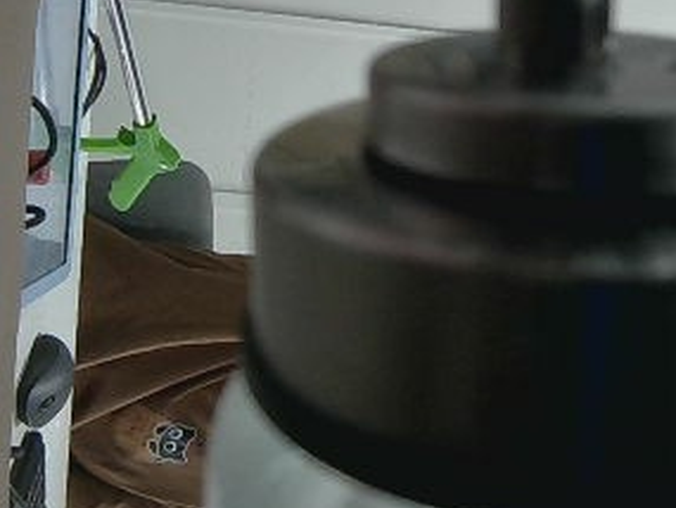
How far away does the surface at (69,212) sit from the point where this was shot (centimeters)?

109.8 cm

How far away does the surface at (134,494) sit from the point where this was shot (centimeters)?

166.5 cm

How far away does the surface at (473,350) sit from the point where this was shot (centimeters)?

17.3 cm

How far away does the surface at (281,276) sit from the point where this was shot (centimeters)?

20.3 cm

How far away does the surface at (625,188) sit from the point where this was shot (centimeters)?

17.5 cm

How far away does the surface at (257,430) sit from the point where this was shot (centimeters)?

21.7 cm

